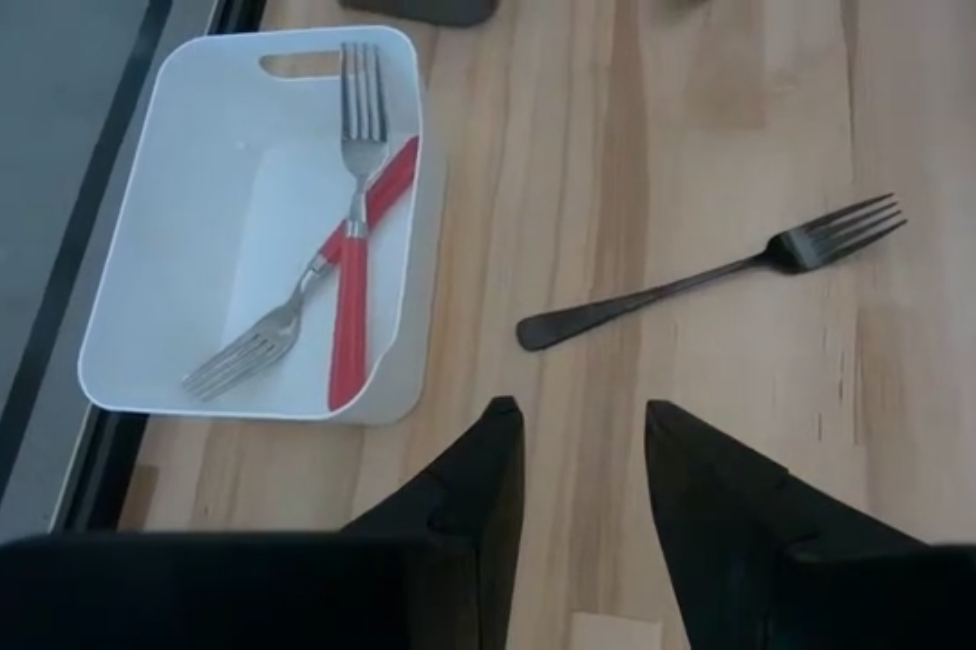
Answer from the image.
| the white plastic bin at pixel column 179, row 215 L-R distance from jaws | Left by 20.6cm. |
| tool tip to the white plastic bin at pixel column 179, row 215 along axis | 21.4cm. |
